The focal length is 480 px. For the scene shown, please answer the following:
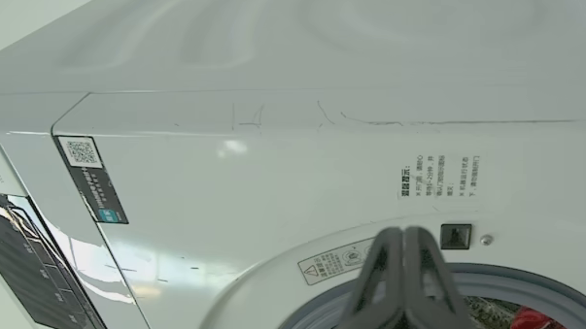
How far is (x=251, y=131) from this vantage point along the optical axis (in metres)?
0.284

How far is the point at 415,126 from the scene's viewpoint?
0.263 meters

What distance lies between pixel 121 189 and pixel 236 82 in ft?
0.322

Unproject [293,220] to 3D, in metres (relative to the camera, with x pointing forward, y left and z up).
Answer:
(0.311, 0.000, -0.036)

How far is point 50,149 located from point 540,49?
33.1cm

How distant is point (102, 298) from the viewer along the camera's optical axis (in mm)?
388

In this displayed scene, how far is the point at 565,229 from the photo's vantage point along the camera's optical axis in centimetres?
29.8

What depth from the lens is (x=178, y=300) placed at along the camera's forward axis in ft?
1.227

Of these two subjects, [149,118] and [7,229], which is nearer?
[149,118]

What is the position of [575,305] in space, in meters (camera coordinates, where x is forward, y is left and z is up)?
(0.333, -0.220, -0.110)

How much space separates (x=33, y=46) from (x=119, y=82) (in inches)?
5.11

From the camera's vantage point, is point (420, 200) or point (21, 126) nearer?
point (420, 200)

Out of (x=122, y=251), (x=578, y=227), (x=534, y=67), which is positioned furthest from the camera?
(x=122, y=251)

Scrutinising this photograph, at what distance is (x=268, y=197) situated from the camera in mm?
305

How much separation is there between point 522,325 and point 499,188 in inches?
13.44

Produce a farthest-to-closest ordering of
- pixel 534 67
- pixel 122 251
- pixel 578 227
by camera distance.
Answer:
pixel 122 251, pixel 534 67, pixel 578 227

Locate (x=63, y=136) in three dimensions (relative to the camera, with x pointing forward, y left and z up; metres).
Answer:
(0.308, 0.128, 0.015)

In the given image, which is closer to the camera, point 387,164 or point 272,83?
point 387,164

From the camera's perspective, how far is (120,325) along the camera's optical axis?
1.328ft

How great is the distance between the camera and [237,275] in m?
0.347

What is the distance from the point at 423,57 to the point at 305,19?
13.9 cm

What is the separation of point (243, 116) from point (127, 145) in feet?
0.221

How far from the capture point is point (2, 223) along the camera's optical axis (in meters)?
0.361
